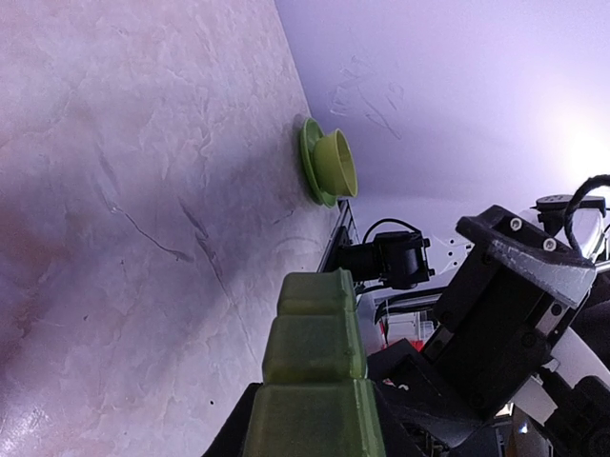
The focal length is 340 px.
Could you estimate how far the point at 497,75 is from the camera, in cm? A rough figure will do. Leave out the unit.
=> 56
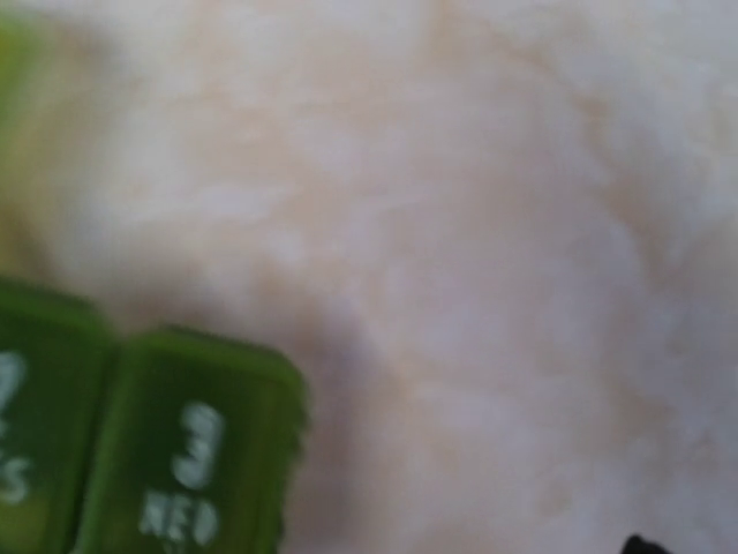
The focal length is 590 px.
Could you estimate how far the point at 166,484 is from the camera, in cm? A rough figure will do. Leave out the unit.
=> 8
